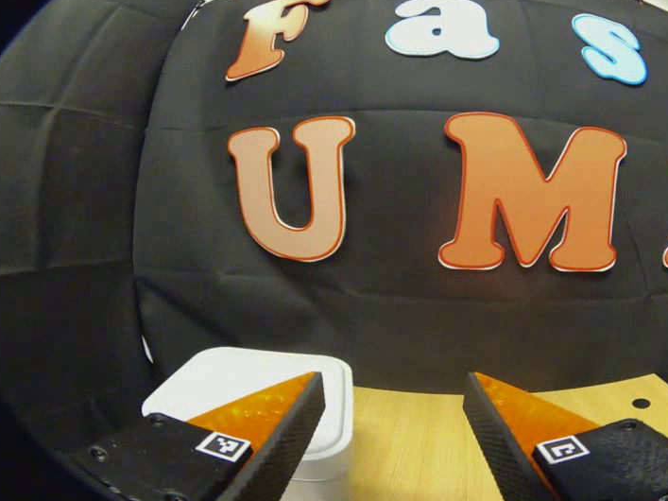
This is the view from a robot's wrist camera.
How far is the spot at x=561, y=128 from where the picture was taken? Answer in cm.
Somewhere near 34.9 cm.
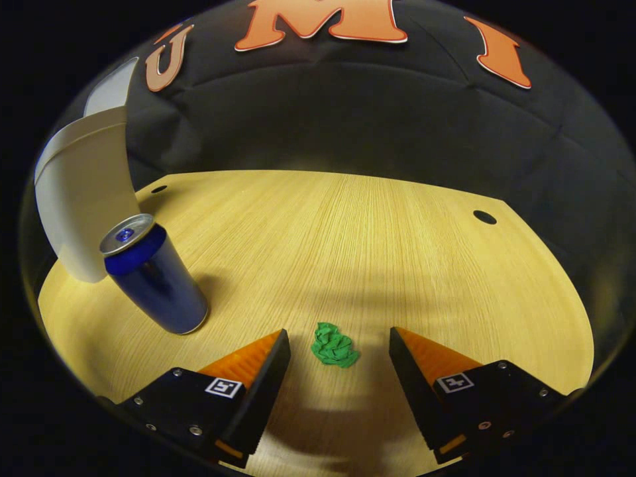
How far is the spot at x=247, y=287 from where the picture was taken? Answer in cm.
Somewhere near 20.8 cm.
